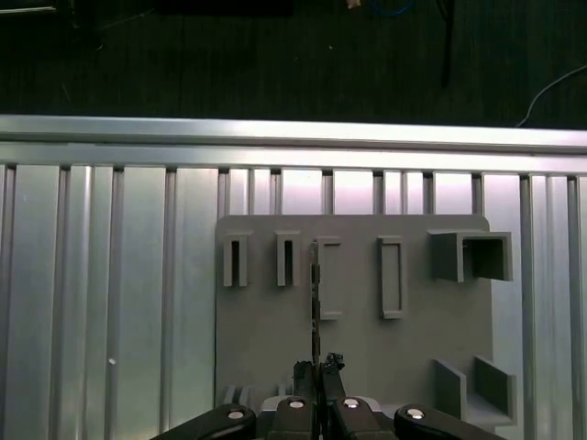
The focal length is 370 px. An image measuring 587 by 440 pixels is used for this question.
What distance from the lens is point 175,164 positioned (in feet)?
0.903

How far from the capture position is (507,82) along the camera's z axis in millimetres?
1181

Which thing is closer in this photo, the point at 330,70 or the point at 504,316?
the point at 504,316

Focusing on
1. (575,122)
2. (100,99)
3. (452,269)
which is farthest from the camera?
(575,122)

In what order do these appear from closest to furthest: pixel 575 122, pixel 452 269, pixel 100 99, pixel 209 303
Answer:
pixel 452 269 < pixel 209 303 < pixel 100 99 < pixel 575 122

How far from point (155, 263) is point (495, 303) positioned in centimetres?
26.2

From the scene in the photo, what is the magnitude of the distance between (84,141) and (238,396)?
221 mm

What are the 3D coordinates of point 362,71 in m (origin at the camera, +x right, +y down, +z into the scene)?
(0.223, -0.487, 1.143)

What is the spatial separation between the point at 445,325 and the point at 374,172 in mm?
128

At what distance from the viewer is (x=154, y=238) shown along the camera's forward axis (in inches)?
10.67

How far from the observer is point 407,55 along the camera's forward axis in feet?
3.796

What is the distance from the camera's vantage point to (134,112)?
1093mm

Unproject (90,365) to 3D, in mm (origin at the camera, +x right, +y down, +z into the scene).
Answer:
(-149, 103, 265)

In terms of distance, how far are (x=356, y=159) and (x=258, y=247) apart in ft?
0.332

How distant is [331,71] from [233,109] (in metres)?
0.330

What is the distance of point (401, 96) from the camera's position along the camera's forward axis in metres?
1.145

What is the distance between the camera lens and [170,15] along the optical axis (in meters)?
1.119

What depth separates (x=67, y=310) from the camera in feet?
0.870

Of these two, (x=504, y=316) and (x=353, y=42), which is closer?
(x=504, y=316)

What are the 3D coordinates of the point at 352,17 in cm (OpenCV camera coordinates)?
(19.4, -66.4, 115.5)

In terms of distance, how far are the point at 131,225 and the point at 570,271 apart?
0.344 metres

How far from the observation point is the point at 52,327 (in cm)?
26.4

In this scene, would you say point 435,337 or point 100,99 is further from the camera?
point 100,99
